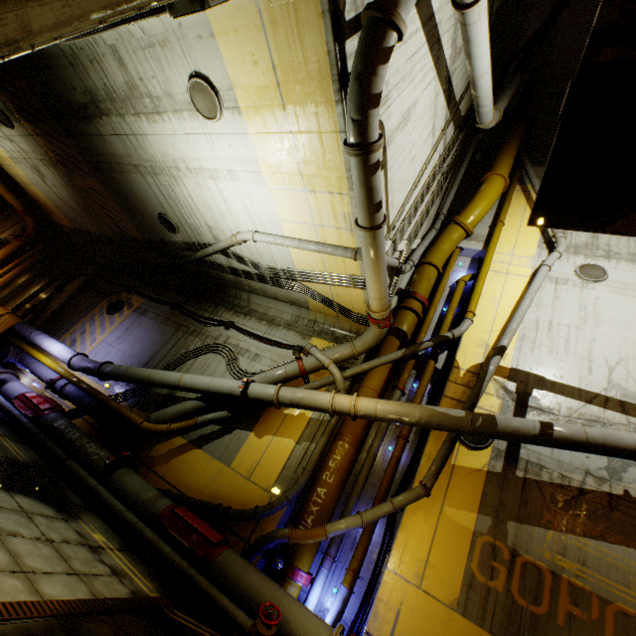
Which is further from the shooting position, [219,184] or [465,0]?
[219,184]

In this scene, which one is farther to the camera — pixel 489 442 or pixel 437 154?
pixel 437 154

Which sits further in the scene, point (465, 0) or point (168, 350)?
point (168, 350)

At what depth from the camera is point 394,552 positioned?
6488mm

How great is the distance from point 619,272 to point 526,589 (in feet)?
29.7

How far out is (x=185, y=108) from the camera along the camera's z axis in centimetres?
685

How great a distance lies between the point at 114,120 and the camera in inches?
325

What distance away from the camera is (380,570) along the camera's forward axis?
21.7 ft

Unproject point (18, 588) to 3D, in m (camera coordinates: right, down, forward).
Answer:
(-3.02, 2.73, 3.20)

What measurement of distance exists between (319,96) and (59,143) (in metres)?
10.2

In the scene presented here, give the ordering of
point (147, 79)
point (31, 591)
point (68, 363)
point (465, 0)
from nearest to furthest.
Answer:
point (31, 591) < point (465, 0) < point (147, 79) < point (68, 363)

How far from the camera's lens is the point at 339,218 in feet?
23.1

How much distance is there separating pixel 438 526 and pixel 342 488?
7.00ft

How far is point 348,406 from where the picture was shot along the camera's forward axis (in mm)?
7406

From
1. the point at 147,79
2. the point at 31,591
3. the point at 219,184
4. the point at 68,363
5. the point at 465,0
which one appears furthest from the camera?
the point at 68,363

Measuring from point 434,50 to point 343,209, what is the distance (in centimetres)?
505

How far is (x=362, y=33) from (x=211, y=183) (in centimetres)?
523

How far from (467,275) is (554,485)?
6.45 meters

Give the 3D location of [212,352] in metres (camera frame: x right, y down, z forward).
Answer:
(-3.62, 1.17, 10.89)

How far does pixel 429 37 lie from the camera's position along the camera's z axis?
7.41m

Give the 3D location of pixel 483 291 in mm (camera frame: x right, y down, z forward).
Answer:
(5301, -844, 10188)

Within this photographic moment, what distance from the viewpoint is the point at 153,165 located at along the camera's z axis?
8898mm

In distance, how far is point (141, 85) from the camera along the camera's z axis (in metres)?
6.96
